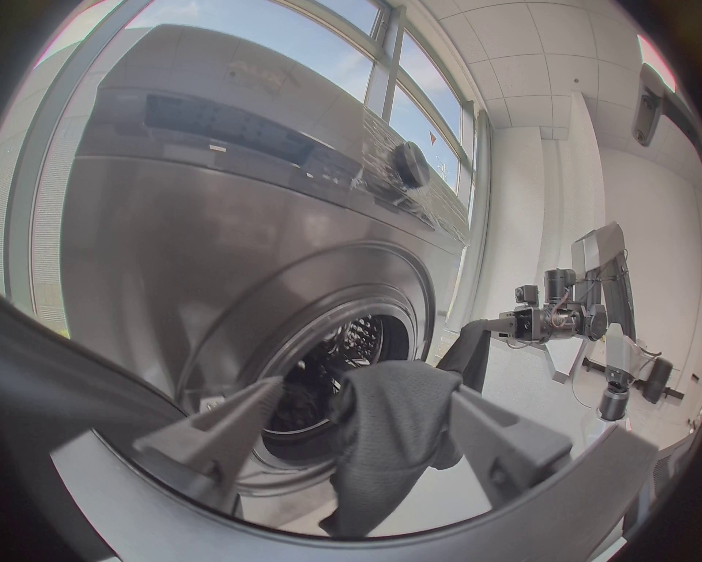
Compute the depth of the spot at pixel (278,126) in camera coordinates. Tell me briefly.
Roughly 103mm.
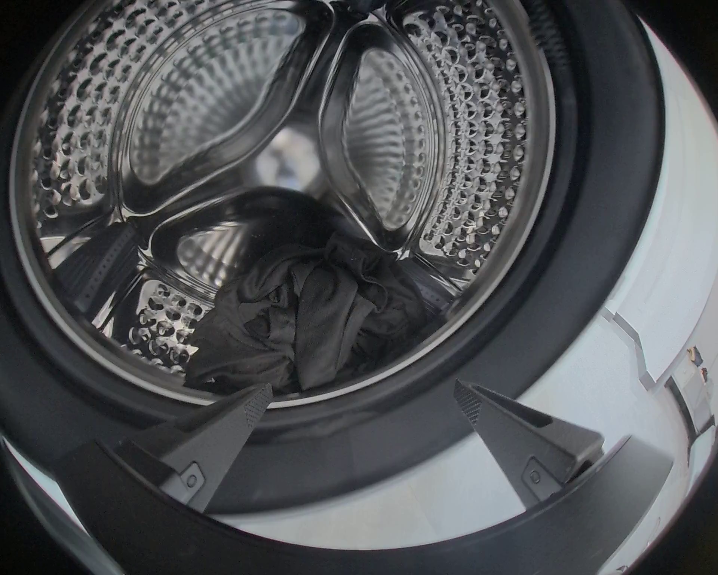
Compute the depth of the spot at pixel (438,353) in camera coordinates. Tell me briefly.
Roughly 141mm.
